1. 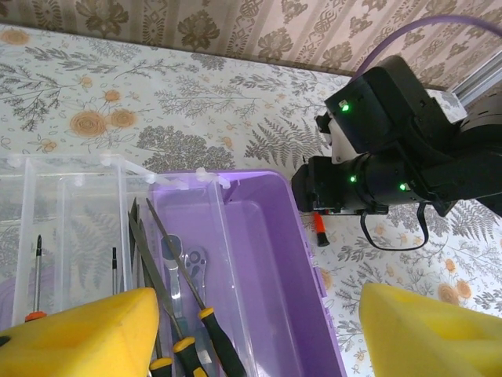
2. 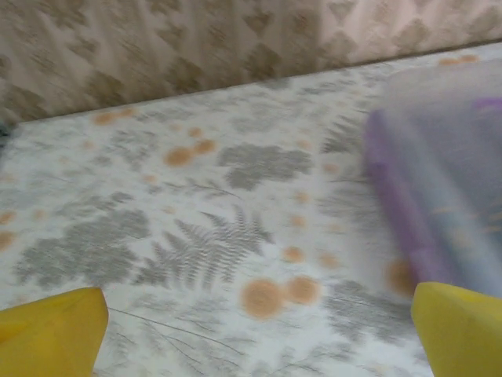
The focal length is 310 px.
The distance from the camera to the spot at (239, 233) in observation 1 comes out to 38cm.
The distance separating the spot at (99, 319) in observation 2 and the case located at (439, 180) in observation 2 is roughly 27cm.
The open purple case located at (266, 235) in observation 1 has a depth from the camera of 39cm.
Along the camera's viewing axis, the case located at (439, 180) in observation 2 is 26cm out.
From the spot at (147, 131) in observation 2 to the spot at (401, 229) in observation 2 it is 39cm.
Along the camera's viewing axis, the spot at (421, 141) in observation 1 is 23cm out.
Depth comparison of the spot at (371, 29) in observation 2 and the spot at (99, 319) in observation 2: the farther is the spot at (371, 29) in observation 2.
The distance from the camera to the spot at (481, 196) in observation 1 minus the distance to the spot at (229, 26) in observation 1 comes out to -29cm.
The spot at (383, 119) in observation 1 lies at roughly 25cm from the camera.
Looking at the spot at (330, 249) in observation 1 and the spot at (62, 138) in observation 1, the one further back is the spot at (330, 249) in observation 1.
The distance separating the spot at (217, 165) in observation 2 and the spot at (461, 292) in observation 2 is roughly 36cm.
